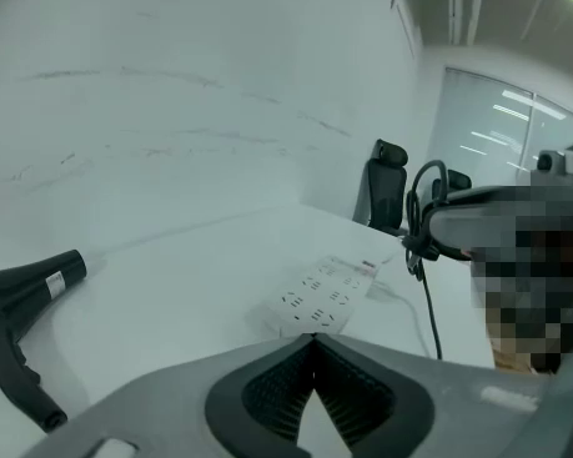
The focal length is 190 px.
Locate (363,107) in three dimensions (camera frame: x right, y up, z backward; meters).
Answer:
(0.379, 0.640, -0.841)

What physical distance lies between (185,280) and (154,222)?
17.0 cm

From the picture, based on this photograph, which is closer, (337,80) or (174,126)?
(174,126)

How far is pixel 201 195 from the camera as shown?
41.3 centimetres

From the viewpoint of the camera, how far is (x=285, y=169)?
0.590 metres

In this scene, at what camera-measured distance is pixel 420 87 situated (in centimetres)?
155.8

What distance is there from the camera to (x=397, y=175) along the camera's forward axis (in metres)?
1.246

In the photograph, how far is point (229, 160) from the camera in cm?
43.5

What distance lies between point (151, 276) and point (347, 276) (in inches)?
11.57

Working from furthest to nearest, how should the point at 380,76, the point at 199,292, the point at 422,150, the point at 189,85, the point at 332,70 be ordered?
the point at 422,150 > the point at 380,76 > the point at 332,70 > the point at 189,85 > the point at 199,292

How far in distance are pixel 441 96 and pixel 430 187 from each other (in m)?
1.089

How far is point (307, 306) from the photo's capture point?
203 mm

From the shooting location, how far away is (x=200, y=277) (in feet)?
0.882

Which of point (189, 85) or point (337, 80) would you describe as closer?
point (189, 85)

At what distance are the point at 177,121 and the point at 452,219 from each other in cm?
43.4

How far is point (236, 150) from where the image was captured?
441 mm

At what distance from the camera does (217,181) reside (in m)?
0.433

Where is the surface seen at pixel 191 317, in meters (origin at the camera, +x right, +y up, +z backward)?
(-0.114, -0.101, -0.202)

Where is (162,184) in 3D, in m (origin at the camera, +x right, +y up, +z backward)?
(-0.240, 0.088, -0.340)

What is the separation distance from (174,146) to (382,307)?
458mm

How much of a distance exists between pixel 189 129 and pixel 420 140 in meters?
2.330

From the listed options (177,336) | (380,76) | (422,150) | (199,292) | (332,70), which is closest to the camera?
(177,336)
